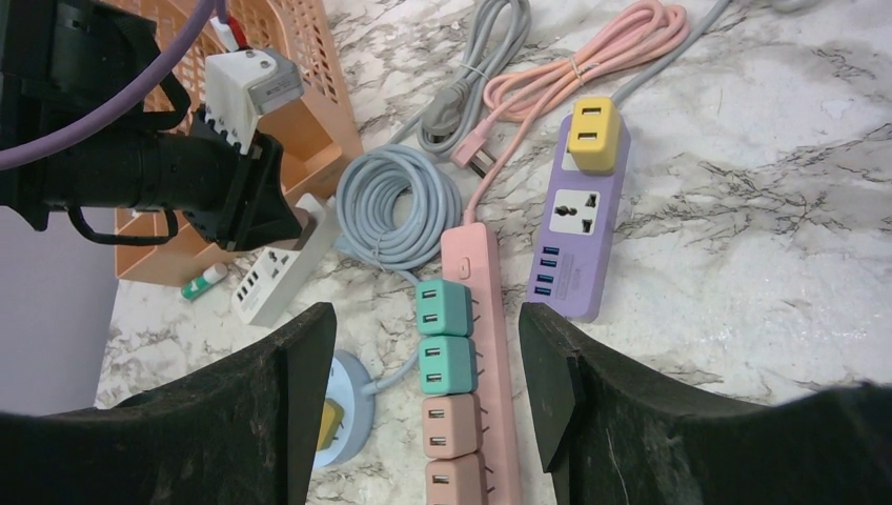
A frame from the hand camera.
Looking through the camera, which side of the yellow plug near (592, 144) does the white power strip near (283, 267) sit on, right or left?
left
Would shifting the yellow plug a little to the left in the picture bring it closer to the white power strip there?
yes
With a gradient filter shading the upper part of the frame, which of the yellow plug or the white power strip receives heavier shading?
the yellow plug
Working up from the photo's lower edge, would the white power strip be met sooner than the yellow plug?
yes
